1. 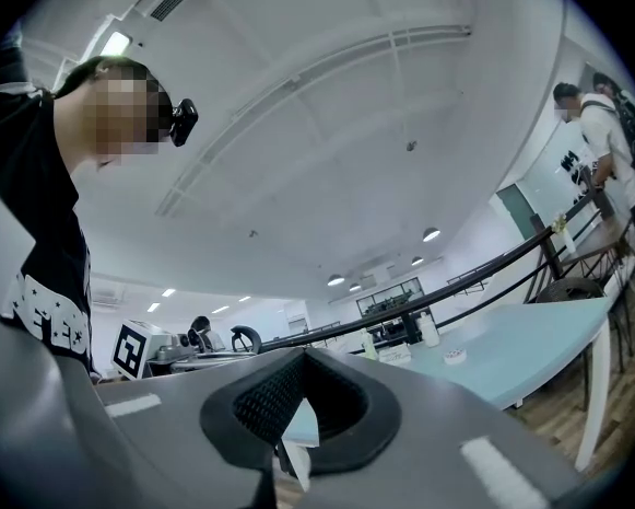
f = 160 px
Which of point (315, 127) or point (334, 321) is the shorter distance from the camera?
point (315, 127)
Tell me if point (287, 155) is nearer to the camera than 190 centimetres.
no
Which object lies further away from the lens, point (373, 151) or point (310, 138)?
point (373, 151)
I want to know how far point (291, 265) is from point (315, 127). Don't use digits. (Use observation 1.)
four hundred fifteen centimetres
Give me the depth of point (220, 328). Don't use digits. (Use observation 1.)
five hundred eighty-seven centimetres
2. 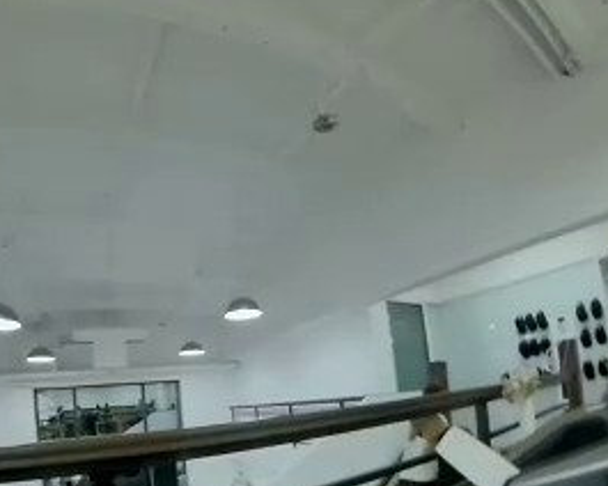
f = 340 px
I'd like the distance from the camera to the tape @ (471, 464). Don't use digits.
nineteen centimetres
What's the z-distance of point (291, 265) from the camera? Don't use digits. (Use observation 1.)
five hundred fifty-six centimetres
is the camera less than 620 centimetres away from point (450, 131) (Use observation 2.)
yes
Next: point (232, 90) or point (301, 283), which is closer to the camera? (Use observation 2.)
point (232, 90)
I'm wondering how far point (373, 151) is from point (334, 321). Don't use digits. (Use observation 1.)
six hundred fifty-two centimetres
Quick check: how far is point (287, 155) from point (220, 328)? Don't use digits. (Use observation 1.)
six hundred eighty-six centimetres
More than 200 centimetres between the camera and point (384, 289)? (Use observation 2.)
yes
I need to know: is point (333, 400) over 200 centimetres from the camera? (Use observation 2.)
yes
